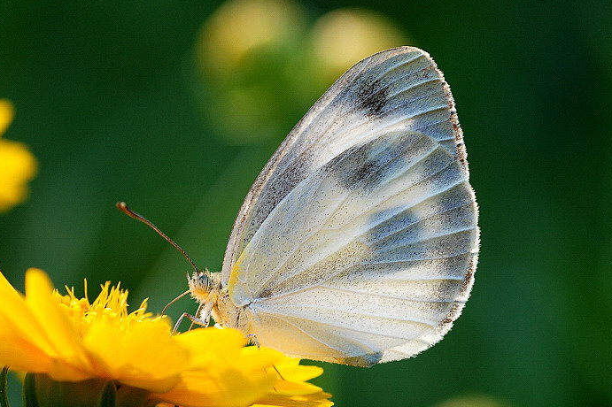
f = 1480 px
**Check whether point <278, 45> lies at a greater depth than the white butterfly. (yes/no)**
Yes

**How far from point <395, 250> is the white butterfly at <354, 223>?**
Estimated: 0.4 cm.

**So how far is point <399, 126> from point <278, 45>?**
It comes to 4.0 cm.

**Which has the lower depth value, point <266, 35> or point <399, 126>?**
It's point <399, 126>.

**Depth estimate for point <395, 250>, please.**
It's roughly 12.9 cm from the lens.

